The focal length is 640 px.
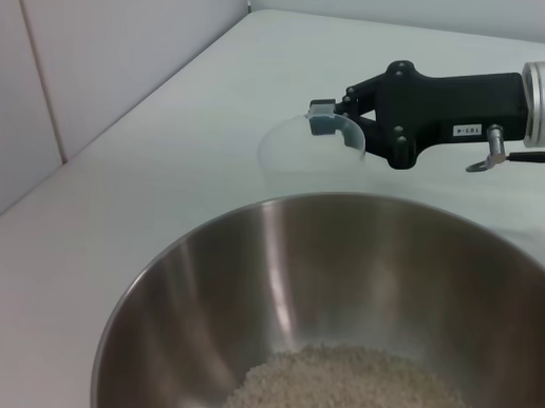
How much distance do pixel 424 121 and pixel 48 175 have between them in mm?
323

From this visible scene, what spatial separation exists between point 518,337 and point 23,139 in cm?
39.2

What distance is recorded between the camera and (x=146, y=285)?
1.052ft

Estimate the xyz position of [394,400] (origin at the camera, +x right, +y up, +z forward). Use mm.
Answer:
(68, -110, 364)

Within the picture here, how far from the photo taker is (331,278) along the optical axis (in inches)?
15.43

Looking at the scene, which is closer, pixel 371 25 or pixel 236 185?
pixel 236 185

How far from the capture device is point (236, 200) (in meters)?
0.519

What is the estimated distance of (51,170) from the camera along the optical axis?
0.556 meters

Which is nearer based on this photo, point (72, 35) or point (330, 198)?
point (330, 198)

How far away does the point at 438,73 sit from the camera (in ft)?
2.242

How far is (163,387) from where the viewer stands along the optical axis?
331mm

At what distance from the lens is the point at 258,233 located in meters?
0.373

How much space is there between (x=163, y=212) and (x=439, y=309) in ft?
0.769

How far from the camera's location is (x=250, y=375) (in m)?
0.374

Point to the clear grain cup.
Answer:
(296, 146)

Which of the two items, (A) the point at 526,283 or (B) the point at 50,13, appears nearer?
(A) the point at 526,283

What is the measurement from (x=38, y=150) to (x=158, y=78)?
0.600ft

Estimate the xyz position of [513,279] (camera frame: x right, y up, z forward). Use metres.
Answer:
(0.128, -0.040, 0.344)

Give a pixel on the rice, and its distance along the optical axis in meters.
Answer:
[348, 397], 0.366 meters
